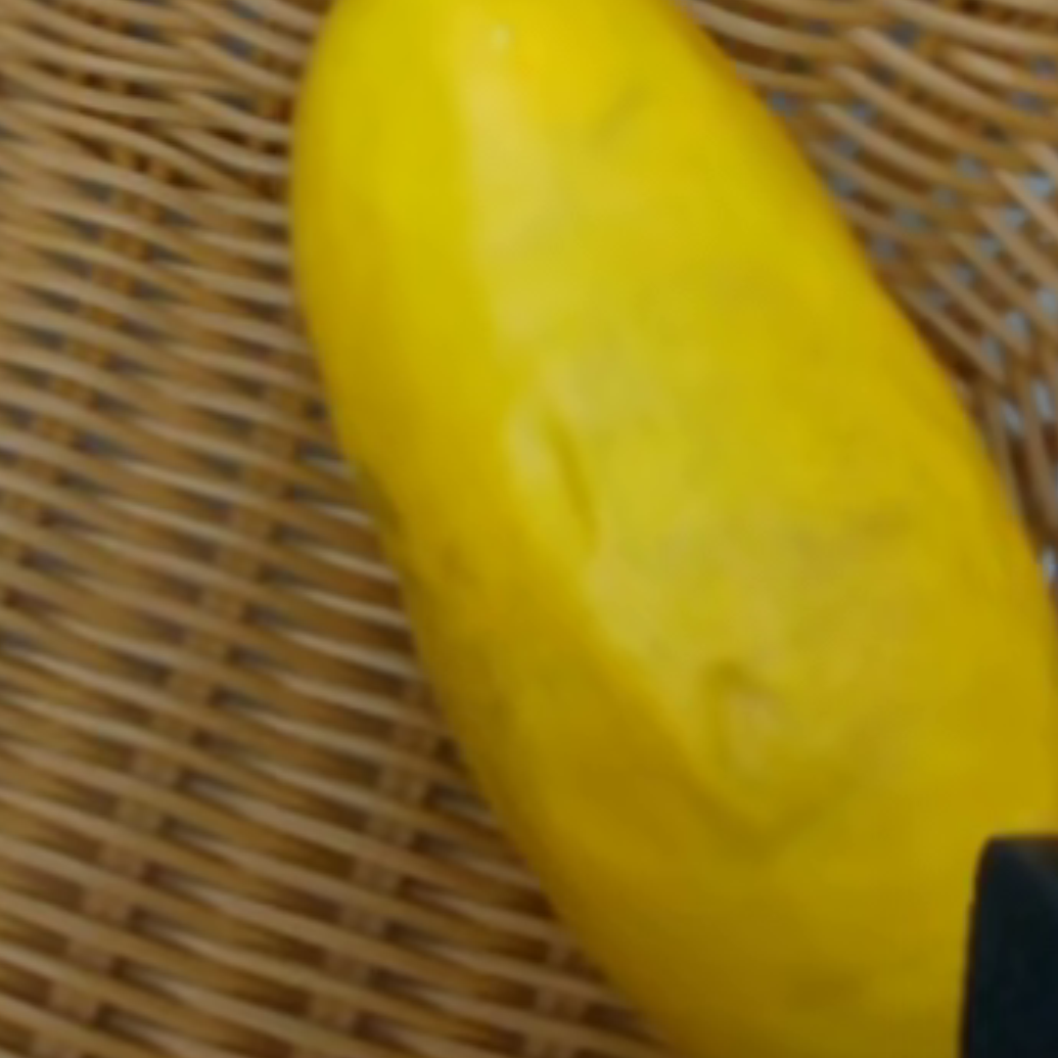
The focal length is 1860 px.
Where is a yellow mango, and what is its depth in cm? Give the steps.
Location: (737, 633)
Endpoints: (414, 630), (943, 377)
Size in pixels = sqrt((943 - 414)^2 + (630 - 377)^2) = 586 px
True size: about 5.4 cm
Depth = focal length * true size / size in pixels = 1860 * 5.4 / 586 = 17.1 cm
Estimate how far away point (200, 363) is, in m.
0.22
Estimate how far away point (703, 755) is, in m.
0.16
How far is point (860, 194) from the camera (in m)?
0.21
